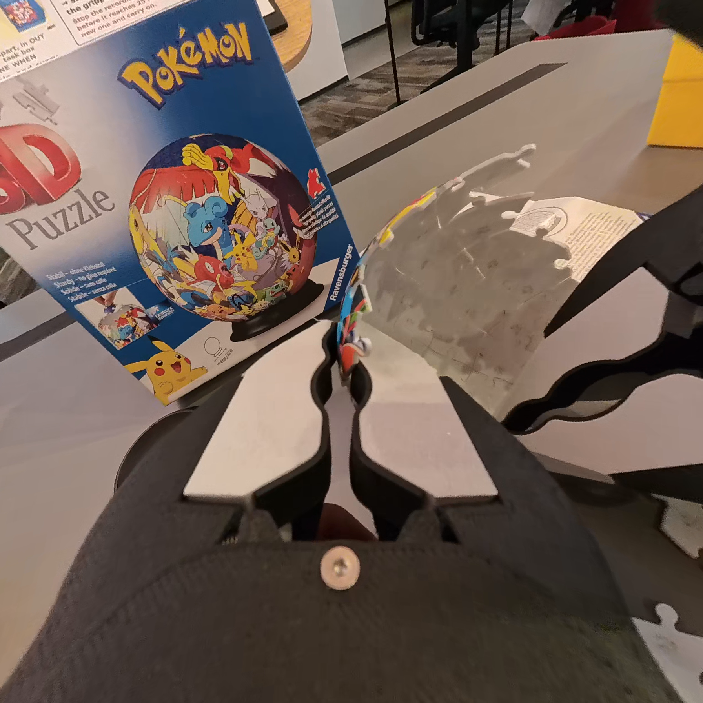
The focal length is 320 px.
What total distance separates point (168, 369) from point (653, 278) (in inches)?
10.48

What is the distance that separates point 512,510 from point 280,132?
233 millimetres

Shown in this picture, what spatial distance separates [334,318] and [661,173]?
0.308 meters

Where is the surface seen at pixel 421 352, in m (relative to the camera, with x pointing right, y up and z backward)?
(0.039, -0.001, -0.179)

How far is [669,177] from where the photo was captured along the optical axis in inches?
10.76

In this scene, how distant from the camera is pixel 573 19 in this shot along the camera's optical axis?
8.109ft

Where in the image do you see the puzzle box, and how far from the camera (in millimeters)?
[161, 216], 193 millimeters

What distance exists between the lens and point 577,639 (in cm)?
4.3

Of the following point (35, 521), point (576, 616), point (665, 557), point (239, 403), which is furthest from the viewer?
point (35, 521)

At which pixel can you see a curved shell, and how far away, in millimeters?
(459, 294), 163 millimeters

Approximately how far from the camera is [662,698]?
42 millimetres

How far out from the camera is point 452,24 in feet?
6.802

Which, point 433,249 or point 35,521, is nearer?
point 433,249

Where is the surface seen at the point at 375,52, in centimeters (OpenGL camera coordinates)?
(32.7, 421.9, -444.1)

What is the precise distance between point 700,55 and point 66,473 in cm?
58.2

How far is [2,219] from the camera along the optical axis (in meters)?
0.164

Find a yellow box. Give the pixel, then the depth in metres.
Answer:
[695, 106], 0.268 metres

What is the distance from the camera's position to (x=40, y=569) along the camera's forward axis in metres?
0.196

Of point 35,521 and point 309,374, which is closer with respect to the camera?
point 309,374

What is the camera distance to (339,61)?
3927 millimetres
